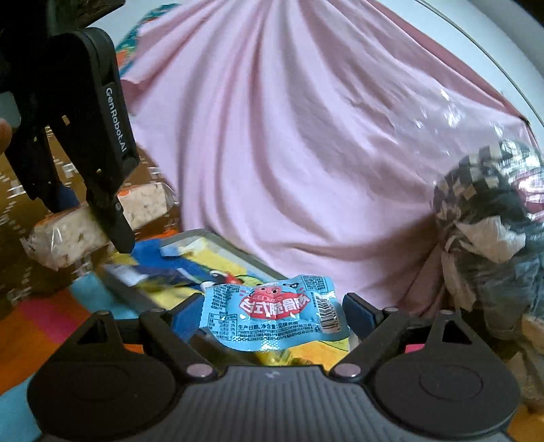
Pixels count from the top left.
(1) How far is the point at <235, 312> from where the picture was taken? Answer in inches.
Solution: about 5.1 in
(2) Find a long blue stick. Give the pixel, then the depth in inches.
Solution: not visible
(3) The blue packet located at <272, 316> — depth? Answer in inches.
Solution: about 5.2 in
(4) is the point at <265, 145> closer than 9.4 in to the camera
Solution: no
